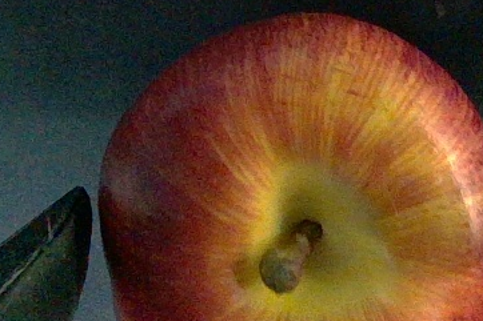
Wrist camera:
(1) Is the round red apple left or right of the gripper, and by how much, in cm?
Solution: left 0.2 cm
(2) To line the tool tip up with the round red apple, do you move up or down in the image?
(A) up
(B) down
Solution: A
